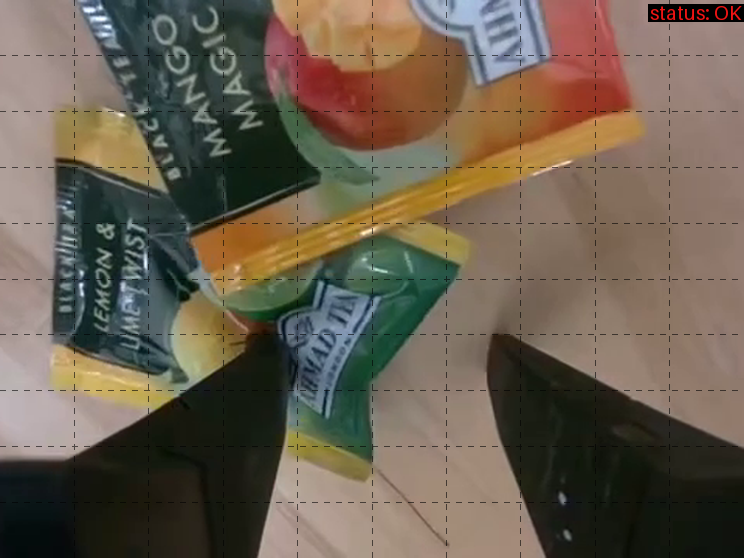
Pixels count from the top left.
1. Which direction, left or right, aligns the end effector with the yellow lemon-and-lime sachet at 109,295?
Left.
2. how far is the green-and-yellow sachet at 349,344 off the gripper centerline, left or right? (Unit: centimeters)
Left 1.0 cm.
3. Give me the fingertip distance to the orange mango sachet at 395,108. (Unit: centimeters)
Around 5.4 cm.
